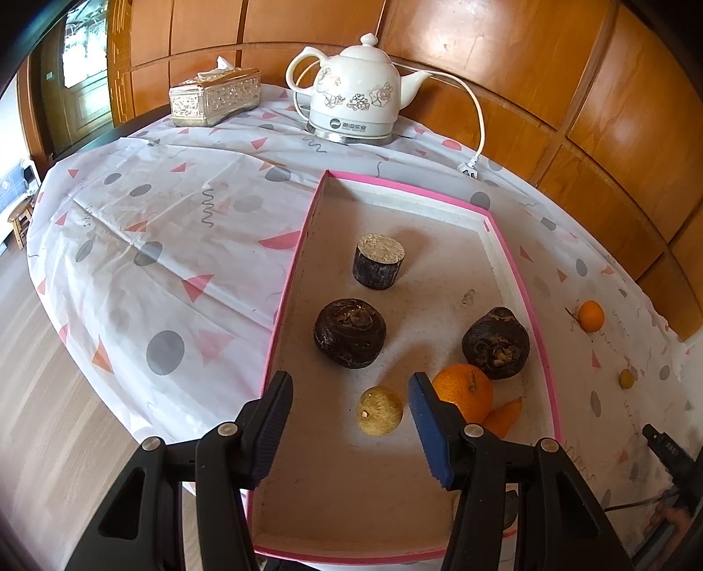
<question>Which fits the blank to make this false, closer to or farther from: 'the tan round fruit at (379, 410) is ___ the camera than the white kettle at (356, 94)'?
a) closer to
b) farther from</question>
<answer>b) farther from</answer>
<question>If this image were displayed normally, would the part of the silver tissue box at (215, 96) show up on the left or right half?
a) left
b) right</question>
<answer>a) left</answer>
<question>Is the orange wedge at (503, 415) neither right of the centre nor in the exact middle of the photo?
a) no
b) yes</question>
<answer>a) no</answer>
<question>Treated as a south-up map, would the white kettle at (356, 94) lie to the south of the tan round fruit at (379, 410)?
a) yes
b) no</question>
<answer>a) yes</answer>
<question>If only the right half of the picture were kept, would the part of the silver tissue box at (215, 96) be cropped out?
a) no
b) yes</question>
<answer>b) yes</answer>
